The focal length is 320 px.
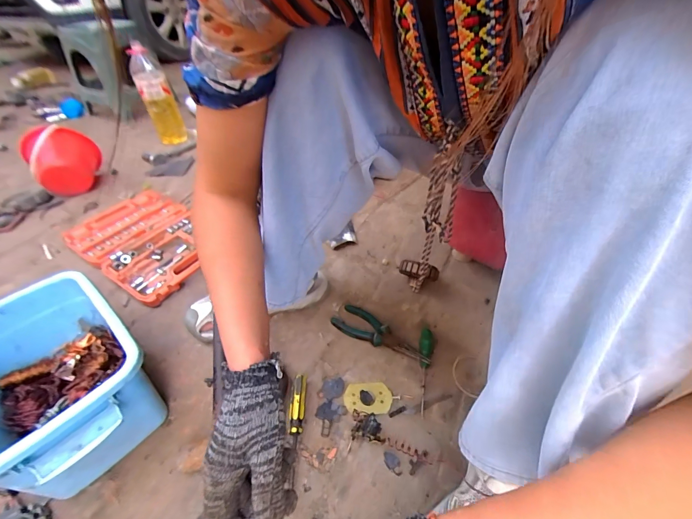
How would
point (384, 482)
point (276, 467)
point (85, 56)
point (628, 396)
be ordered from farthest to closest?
point (85, 56) > point (384, 482) > point (276, 467) > point (628, 396)

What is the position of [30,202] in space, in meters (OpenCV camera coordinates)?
(-0.909, -0.164, 0.918)

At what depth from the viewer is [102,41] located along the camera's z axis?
1248mm

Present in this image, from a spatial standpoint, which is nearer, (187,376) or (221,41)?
(221,41)

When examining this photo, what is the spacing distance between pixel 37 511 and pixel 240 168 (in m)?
0.500

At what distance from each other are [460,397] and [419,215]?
1.627 ft

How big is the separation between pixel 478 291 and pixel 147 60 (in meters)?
1.269

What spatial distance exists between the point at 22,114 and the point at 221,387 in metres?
1.948

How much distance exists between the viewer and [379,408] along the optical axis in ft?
1.618

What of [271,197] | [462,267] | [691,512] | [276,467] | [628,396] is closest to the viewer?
[691,512]

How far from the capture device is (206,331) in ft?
1.877

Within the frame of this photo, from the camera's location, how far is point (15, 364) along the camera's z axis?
48.3 cm

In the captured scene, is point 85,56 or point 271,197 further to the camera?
point 85,56

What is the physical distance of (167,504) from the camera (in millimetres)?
413

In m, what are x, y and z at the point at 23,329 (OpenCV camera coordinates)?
(-0.501, 0.109, 0.495)

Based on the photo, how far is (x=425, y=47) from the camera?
0.647ft

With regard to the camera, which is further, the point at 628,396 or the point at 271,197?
the point at 271,197

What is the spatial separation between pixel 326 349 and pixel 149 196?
74.2 cm

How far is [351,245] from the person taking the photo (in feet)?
2.534

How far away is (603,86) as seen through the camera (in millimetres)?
136

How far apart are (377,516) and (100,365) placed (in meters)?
0.467

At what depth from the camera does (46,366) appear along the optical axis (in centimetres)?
50.4

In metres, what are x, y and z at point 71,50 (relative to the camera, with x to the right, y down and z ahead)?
(-1.128, -0.859, 1.310)
